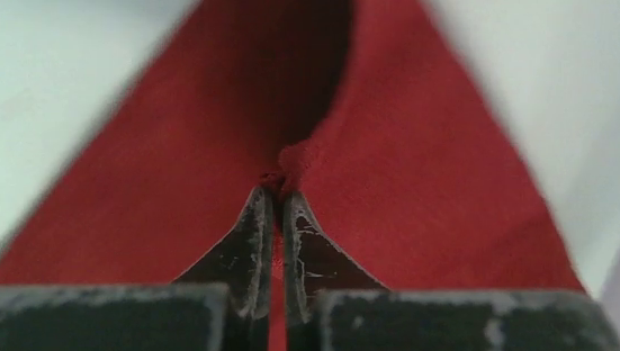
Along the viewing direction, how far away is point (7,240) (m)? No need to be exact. 0.16
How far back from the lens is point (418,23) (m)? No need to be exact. 0.23
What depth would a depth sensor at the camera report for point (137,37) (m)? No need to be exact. 0.16
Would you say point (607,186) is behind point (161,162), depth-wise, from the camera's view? yes
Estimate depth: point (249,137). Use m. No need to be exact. 0.19
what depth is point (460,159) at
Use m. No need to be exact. 0.29
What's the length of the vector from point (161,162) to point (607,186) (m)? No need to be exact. 0.51
